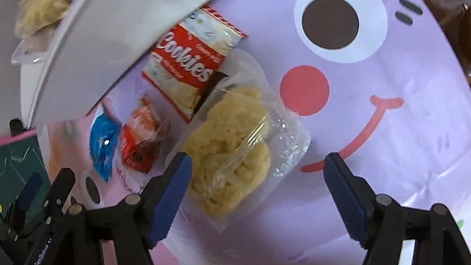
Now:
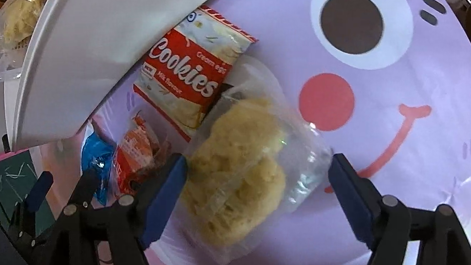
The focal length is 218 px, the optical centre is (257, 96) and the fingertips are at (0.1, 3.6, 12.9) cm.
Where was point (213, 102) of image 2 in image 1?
[208, 88]
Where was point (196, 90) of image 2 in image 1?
[194, 76]
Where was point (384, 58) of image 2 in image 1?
[358, 53]
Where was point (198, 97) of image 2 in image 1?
[195, 81]
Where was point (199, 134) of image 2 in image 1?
[198, 119]
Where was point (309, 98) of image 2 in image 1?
[290, 87]
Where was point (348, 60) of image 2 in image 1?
[324, 54]
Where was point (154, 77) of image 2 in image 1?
[160, 64]
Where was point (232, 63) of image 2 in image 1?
[225, 54]
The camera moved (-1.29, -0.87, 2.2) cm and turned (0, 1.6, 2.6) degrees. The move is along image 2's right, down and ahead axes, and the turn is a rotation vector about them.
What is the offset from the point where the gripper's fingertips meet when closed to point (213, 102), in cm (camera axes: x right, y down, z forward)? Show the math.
Match in image 1: (208, 88)
Lens distortion: small
Corrected for the turn = (208, 88) rotated by (0, -1.6, -2.6) degrees = (201, 90)
Shift in x = 201 − 213 = -12 px
Pixels from centre = 201 − 257 = -56 px
Depth = (focal length × move right − pixels from centre × move ahead) / shift = (218 × (-1.29) − (-56) × 2.2) / (-12) = (-281.22 − (-123.2)) / (-12) = -158.02 / (-12) = 13.2 cm
Right of the camera = (x − centre x) × depth / focal length = (213 − 257) × 13.2 / 218 = -2.7 cm
Down from the camera = (y − centre y) × depth / focal length = (102 − 96) × 13.2 / 218 = 0.4 cm
Offset = (right, down, depth) − fingertips = (-2.7, 0.4, 13.2) − (0.1, 3.6, 12.9) = (-2.8, -3.2, 0.3) cm
Between the fingers? no
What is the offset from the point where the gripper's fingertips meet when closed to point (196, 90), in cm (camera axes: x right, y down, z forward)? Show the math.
Match in image 1: (194, 76)
Lens distortion: too large to triangulate
Depth ≈ 12.5 cm
Right of the camera = (x − centre x) × depth / focal length = (196 − 257) × 12.5 / 218 = -3.5 cm
Down from the camera = (y − centre y) × depth / focal length = (90 − 96) × 12.5 / 218 = -0.3 cm
Offset = (right, down, depth) − fingertips = (-3.5, -0.3, 12.5) − (0.1, 3.6, 12.9) = (-3.6, -3.9, -0.4) cm
Between the fingers? no
